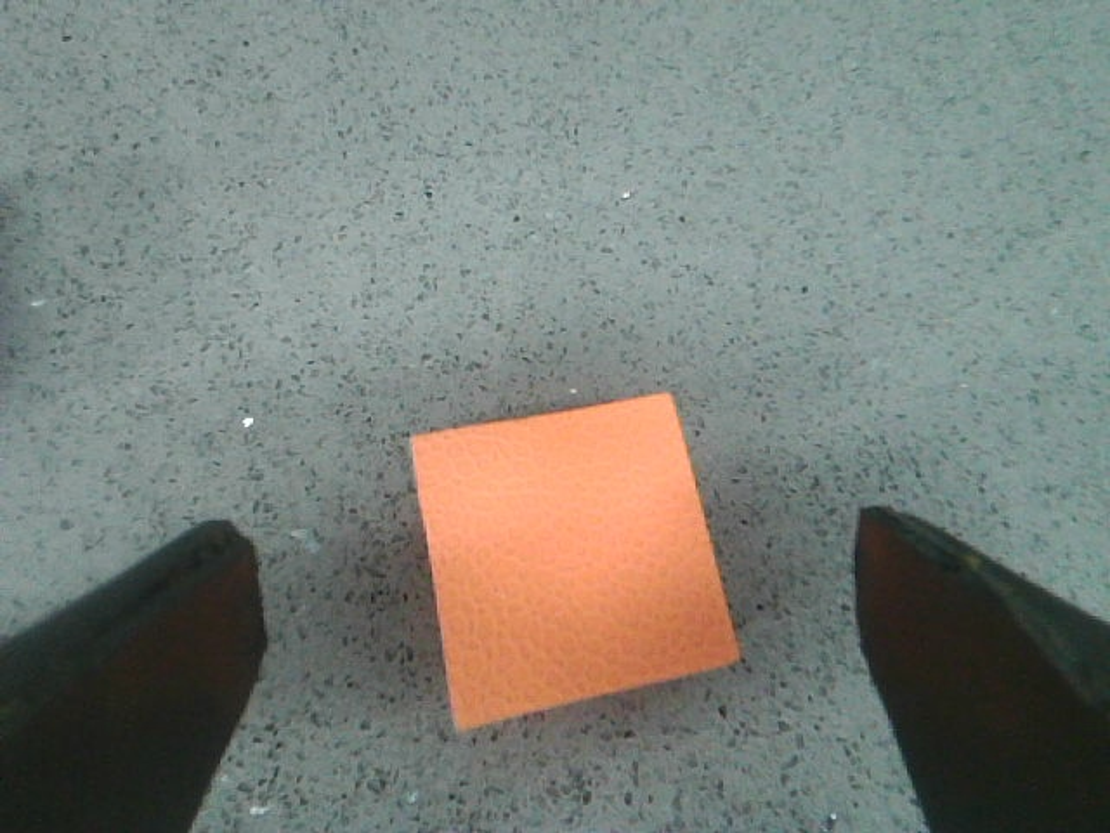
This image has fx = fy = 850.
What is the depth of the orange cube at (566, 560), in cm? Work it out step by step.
Actual span: about 5.9 cm
Opposite edges: (531, 416), (599, 694)
Apparent span = sqrt((599 - 531)^2 + (694 - 416)^2) = 286 px
Depth = focal length * actual span / apparent span = 850 * 5.9 / 286 = 17.5 cm
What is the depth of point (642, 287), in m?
0.273
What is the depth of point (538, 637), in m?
0.174
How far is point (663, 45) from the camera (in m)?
0.310
